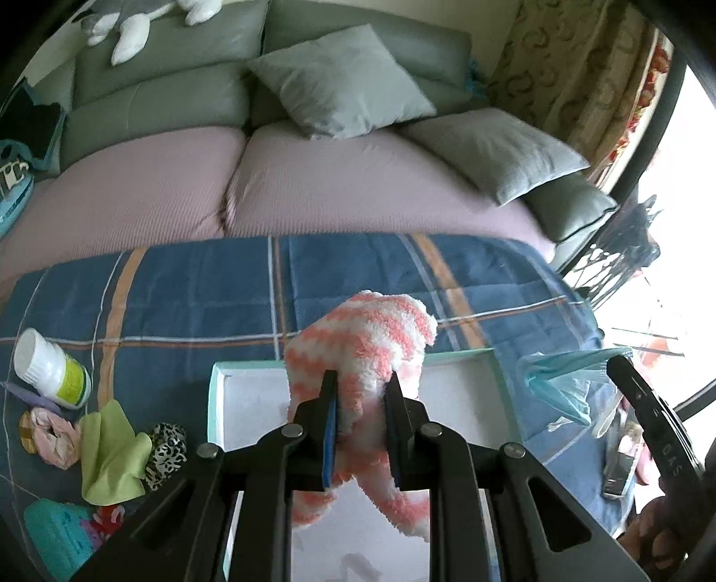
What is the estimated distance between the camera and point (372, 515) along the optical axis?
19.0 cm

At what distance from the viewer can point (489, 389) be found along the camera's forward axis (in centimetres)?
27.6

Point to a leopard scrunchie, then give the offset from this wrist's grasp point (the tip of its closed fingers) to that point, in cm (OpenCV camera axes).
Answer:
(168, 448), offset (-15.2, 7.9, 3.2)

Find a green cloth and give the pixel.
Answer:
(110, 452)

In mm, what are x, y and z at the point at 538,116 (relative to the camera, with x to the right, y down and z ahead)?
(817, -859, 801)

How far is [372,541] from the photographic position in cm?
17.5

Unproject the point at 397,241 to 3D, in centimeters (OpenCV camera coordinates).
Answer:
(6.2, -10.0, 40.1)

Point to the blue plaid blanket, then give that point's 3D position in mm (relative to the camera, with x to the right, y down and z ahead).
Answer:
(179,291), at (-207, -19, 274)

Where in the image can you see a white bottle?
(49, 370)

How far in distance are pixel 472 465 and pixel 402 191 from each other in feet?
1.642

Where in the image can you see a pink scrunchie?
[52, 437]

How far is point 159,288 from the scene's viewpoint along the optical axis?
270 mm

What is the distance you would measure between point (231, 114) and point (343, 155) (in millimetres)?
449

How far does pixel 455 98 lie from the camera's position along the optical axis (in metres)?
0.753

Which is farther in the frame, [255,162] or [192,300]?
[255,162]

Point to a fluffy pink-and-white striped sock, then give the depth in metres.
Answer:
(367,345), 0.114 metres

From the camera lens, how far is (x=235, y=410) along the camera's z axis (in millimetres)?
219

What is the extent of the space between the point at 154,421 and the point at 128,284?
182 millimetres

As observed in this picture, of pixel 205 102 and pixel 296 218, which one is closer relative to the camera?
pixel 296 218

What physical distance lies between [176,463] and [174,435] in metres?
0.025

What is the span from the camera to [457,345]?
1.020 ft

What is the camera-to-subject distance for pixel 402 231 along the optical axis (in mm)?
434

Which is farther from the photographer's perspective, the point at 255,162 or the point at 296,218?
the point at 255,162
